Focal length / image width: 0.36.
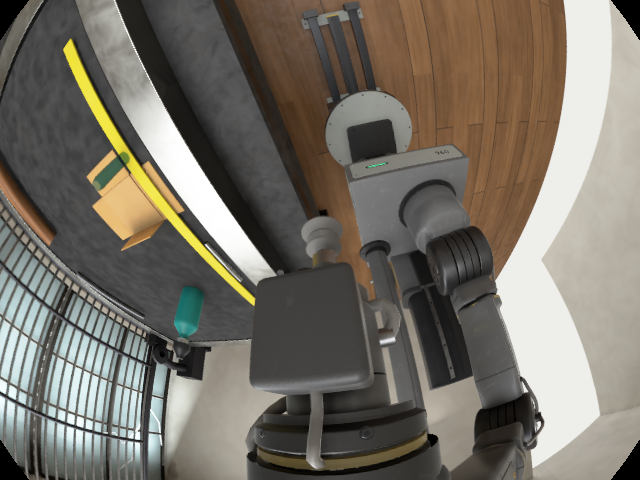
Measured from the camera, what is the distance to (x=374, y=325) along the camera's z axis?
8.4 centimetres

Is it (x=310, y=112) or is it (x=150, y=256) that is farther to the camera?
(x=310, y=112)

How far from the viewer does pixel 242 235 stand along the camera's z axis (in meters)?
0.47

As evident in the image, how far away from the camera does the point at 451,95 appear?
1013 mm

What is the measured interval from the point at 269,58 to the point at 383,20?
617 mm

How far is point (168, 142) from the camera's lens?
0.30 metres

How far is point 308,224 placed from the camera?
0.421 ft

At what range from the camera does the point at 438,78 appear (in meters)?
0.94

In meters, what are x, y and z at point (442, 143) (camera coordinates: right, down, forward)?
(0.812, -0.639, 1.261)

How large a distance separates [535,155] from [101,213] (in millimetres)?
2680

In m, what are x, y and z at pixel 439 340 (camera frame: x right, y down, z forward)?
(0.288, 0.242, 0.459)

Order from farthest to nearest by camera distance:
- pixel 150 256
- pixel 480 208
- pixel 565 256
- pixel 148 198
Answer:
pixel 565 256, pixel 480 208, pixel 150 256, pixel 148 198

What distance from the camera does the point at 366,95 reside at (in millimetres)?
842

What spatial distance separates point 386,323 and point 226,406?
3.49 metres

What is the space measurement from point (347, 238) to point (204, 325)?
1315mm

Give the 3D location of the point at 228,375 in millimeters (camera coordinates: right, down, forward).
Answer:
(-1324, 1960, 2700)

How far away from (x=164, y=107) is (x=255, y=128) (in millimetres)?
176

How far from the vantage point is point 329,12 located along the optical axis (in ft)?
2.30

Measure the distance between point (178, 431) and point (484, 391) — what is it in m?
4.13

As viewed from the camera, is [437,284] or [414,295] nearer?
[437,284]

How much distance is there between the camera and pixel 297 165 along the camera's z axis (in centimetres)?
116.8

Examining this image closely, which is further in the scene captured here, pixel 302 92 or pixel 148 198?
pixel 302 92

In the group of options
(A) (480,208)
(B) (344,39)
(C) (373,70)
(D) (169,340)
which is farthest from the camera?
(A) (480,208)
